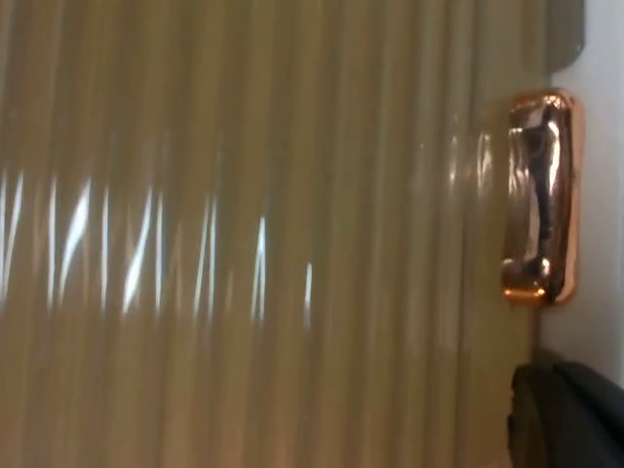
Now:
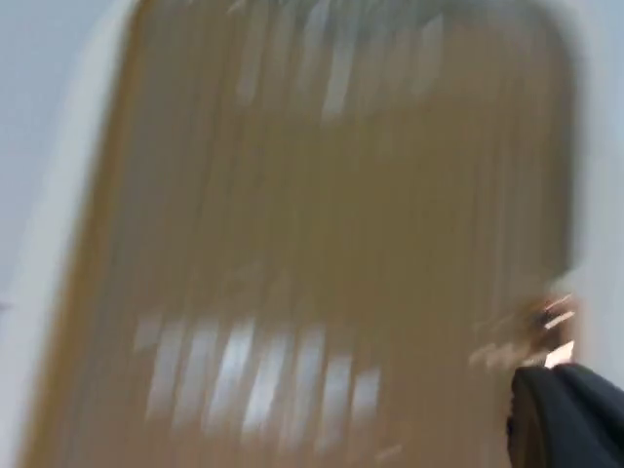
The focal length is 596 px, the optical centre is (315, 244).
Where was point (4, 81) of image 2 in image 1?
out of view
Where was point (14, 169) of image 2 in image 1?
out of view
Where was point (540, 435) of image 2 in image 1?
on the gripper
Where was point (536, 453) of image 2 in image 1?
on the gripper
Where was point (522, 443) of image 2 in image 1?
on the gripper
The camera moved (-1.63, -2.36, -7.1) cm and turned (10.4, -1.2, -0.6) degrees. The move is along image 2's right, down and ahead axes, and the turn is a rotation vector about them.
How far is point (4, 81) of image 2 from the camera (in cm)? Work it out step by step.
In image 1: out of view, so can't triangulate
Depth ≈ 35.0 cm
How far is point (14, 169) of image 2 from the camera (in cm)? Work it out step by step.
In image 1: out of view, so can't triangulate
Depth ≈ 34.2 cm
